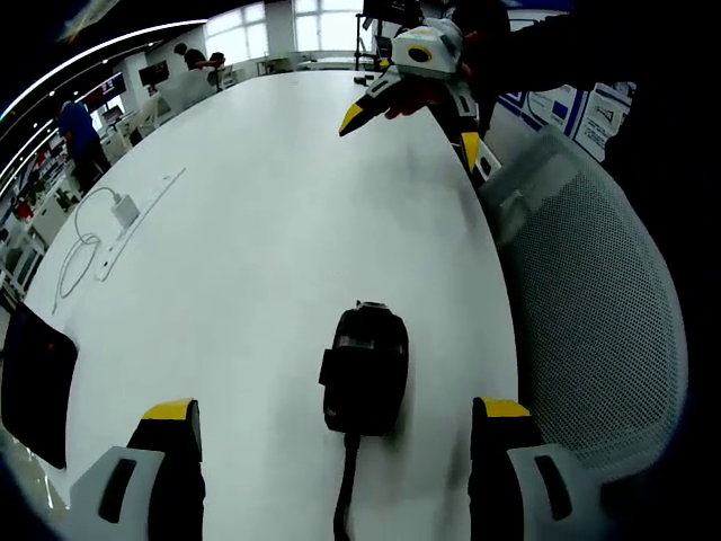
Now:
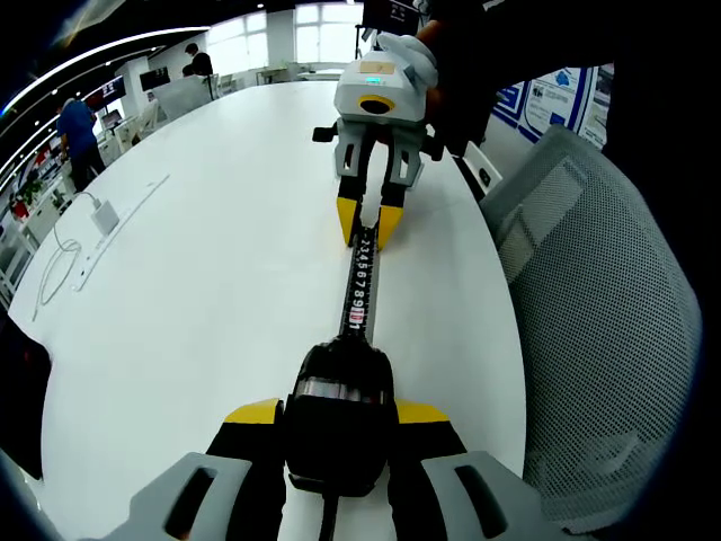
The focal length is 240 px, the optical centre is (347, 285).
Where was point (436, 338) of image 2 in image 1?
[438, 308]
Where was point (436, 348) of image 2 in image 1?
[438, 317]
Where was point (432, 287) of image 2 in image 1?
[434, 265]
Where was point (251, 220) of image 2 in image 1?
[272, 208]
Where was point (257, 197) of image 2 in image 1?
[275, 187]
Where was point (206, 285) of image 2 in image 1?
[235, 266]
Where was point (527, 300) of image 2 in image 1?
[521, 279]
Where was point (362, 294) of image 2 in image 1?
moved
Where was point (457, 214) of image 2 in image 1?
[458, 201]
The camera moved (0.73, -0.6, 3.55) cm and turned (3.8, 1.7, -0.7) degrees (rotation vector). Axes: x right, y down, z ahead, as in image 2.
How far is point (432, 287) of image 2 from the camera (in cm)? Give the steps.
In image 1: (434, 265)
Lens distortion: small
Corrected for the turn = (434, 265) rotated by (-3.8, -1.7, 0.7) degrees = (426, 282)
Disparity in x = 426 - 432 = -6 px, too small to triangulate
Depth by eye ≈ 22.2 cm
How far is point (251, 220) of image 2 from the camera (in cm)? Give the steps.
In image 1: (272, 208)
Lens distortion: too large to triangulate
Depth by eye ≈ 26.8 cm
